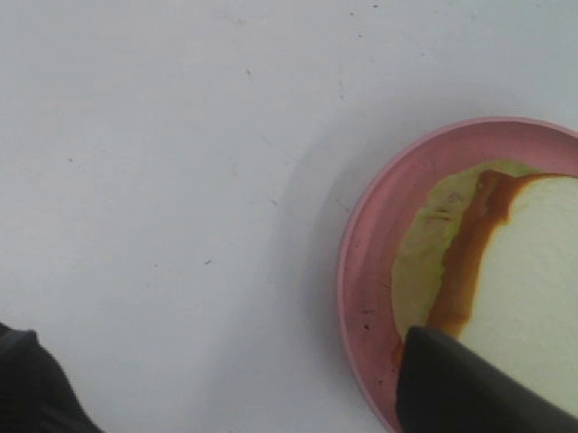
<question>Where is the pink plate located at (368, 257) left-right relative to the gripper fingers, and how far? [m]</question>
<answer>0.093 m right to line up with the pink plate located at (368, 257).</answer>
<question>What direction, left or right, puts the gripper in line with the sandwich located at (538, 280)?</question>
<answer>Right!</answer>
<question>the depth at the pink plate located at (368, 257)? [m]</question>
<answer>Its depth is about 0.339 m.</answer>
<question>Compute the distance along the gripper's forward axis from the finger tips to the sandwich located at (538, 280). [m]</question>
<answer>Around 0.162 m forward.</answer>
